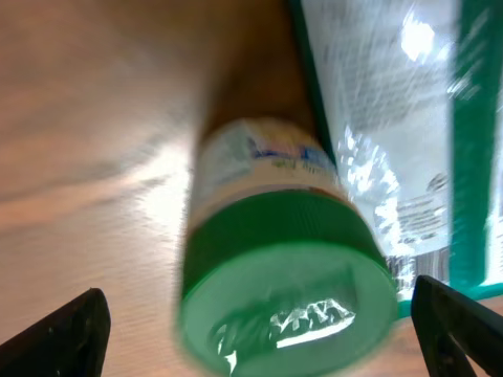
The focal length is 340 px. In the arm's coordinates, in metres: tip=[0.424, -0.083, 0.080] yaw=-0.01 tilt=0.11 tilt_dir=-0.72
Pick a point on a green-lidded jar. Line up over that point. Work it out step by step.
Green-lidded jar: pixel (288, 307)
Where the gripper would land: (249, 299)
Gap right in the picture ~ 0.012 m
Gap up in the picture ~ -0.004 m
Picture right, in the arm's axes = (cos(yaw), sin(yaw)) = (cos(-0.01), sin(-0.01)) = (1.000, -0.010)
Picture up, in the arm's axes = (-sin(yaw), cos(yaw)) = (0.010, 1.000)
Move = gap right * picture right + gap up * picture up = 0.012 * (1.000, -0.010) + (-0.004) * (0.010, 1.000) = (0.012, -0.004) m
Goal = tip + move = (0.424, -0.083) + (0.012, -0.004) = (0.436, -0.087) m
Distance to move = sqrt(0.012**2 + (-0.004)**2) = 0.013 m
Lined up before moving (within 0.02 m)? 0.013 < 0.02, so yes
